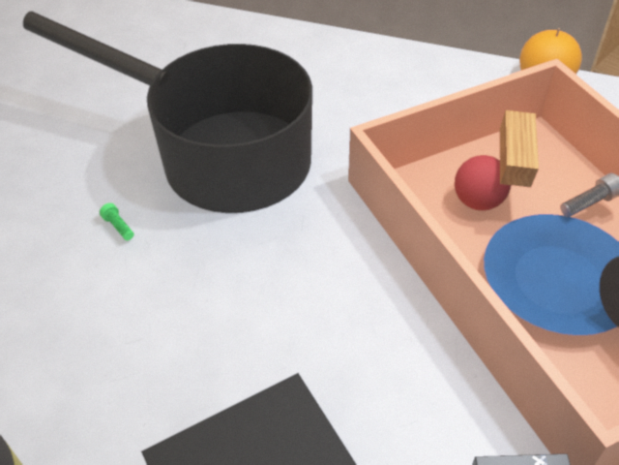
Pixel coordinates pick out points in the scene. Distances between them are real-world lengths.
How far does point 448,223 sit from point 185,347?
29.2 cm

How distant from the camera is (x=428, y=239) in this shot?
64.8 cm

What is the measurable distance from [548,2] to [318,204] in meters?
2.290

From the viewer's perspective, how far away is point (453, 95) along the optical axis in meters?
0.761

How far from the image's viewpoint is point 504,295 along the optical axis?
65.8 centimetres

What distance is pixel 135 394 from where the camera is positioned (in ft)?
2.022

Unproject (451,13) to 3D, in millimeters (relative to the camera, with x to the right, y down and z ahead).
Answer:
(523, -809, 2664)

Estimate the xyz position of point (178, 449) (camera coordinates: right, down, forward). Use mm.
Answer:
(-97, 161, 536)

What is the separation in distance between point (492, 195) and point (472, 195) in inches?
0.77

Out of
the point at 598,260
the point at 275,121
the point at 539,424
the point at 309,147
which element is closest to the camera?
the point at 539,424

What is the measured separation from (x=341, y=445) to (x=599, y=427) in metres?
0.184

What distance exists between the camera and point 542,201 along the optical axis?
75.7 cm

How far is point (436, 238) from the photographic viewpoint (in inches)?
24.93

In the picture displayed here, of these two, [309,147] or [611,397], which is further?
[309,147]

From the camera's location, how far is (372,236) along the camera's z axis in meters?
0.731

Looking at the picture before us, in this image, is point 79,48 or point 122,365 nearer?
point 122,365

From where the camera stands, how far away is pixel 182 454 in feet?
1.749
